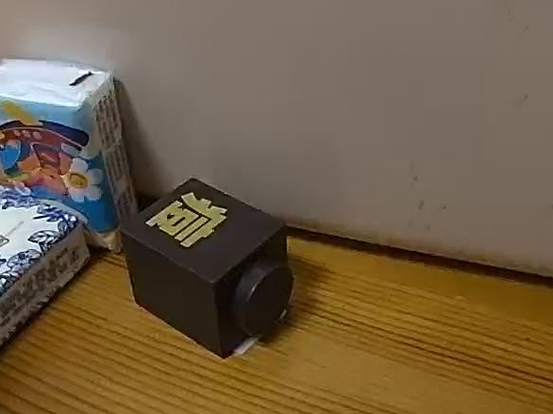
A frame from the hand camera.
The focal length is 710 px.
If the arm must grab whichever item is horizontally nearer the right edge of the image, which does it take, the black cube at (209, 261) or the blue-and-white tissue pack at (9, 249)?
the black cube
To slide the blue-and-white tissue pack at (9, 249) until it touches the black cube at (209, 261), which way, left or right, must the blue-and-white tissue pack at (9, 249) be pushed as seen in the image?
right
